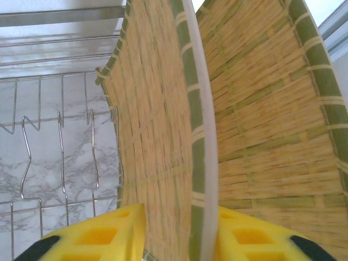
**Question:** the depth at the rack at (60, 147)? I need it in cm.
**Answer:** I'd say 29 cm.

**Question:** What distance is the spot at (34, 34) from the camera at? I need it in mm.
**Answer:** It's 235 mm away.

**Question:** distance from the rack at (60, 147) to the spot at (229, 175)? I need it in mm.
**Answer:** Roughly 238 mm.

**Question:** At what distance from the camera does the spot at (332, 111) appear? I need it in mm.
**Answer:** It's about 104 mm away.

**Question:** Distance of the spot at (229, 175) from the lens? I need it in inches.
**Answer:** 6 in from the camera.

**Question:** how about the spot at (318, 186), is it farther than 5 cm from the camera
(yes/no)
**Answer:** Yes

